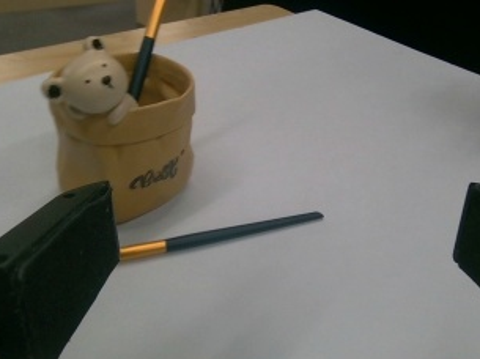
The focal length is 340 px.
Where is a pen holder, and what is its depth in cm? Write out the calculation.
Location: (132, 153)
Edge pixels: (59, 176), (193, 113)
Apparent size = √((193 - 59)² + (176 - 113)²) = 148 px
Real size ≈ 8.5 cm
Distance = focal length · real size / apparent size = 340 · 8.5 / 148 = 19.5 cm
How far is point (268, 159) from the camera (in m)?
0.281
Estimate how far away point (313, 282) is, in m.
0.203
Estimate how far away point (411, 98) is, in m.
0.403
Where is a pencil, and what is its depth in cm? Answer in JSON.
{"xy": [175, 244], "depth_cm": 20.1}
